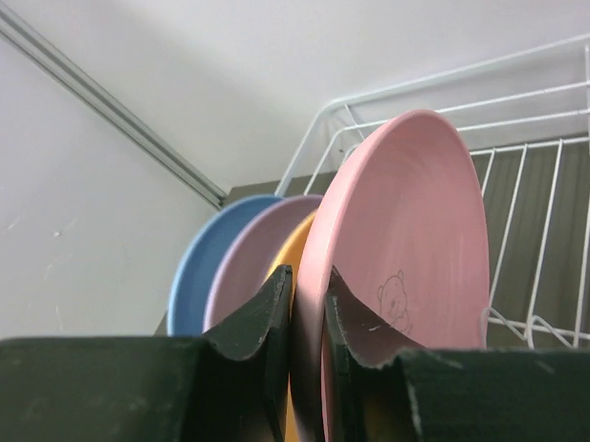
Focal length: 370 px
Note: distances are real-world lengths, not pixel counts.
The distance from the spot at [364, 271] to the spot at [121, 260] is 59.1 centimeters.
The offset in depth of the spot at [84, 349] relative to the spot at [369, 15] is -31.8 centimeters.
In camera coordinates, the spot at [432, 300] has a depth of 22.4 centimeters.
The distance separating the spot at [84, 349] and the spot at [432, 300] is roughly 21.9 centimeters.
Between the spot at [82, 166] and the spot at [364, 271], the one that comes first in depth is the spot at [364, 271].
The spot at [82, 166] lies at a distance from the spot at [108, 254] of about 15.2 centimeters.
